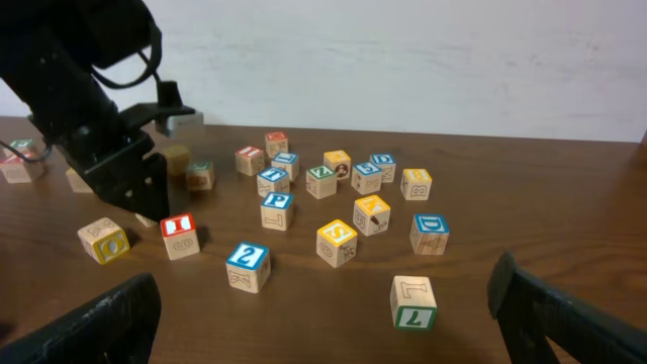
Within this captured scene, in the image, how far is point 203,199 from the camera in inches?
16.36

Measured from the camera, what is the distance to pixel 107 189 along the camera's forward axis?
0.294m

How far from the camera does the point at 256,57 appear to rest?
21.59 inches

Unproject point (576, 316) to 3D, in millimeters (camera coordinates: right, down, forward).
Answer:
(52, 28, 66)

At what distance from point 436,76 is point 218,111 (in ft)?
1.269

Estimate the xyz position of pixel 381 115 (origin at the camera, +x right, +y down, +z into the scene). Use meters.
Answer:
(0.109, -0.115, 0.586)

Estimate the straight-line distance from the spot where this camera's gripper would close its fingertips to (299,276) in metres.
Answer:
0.224

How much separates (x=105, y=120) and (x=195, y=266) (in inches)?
6.11

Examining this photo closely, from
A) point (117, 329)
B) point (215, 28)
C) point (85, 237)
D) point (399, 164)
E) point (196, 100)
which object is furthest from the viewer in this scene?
point (196, 100)

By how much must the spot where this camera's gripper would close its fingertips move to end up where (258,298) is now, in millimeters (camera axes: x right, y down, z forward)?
(-55, 69, 194)

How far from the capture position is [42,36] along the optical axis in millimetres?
238

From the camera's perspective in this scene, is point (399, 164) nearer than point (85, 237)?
No

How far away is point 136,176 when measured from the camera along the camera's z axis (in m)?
0.307

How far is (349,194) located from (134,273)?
255 millimetres

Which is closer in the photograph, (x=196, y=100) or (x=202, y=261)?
(x=202, y=261)

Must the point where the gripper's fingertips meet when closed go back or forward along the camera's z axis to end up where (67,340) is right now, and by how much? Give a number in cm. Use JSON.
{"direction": "back", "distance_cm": 3.4}

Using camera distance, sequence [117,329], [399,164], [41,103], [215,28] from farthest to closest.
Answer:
[215,28] → [399,164] → [41,103] → [117,329]

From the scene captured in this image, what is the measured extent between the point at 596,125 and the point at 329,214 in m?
0.524

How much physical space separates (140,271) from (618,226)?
1.717ft

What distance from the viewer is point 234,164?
19.39 inches

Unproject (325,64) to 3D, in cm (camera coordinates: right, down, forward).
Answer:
(0.8, -19.4, 54.7)

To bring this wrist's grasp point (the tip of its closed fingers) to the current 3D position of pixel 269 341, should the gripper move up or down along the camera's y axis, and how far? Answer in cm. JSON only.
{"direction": "down", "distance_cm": 9.0}

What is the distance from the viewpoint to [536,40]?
0.507 m

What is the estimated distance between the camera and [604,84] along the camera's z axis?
1.749 ft

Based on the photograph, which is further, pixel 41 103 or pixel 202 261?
pixel 202 261

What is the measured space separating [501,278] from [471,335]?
8.20 inches

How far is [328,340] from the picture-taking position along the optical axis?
10.07 inches
